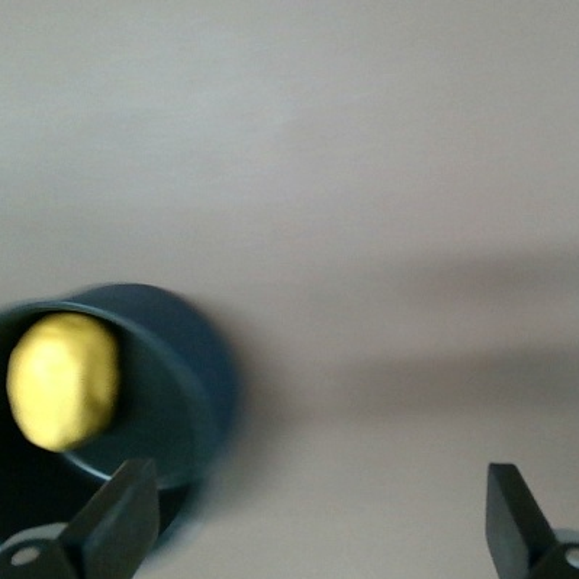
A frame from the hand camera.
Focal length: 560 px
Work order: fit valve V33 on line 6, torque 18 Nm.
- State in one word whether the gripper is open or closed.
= Open
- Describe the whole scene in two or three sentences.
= A dark, round container lies at the left of a plain, pale surface, with a yellow, roundish object in its opening. Two dark gripper fingers reach in from the bottom edge, one on the left and one on the right. The picture is a little blurry, and soft shadows fall across the surface on the right.
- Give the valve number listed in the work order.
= Valve V33
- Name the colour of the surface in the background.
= The surface is a pale grey.
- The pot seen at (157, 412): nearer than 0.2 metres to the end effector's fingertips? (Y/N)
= N
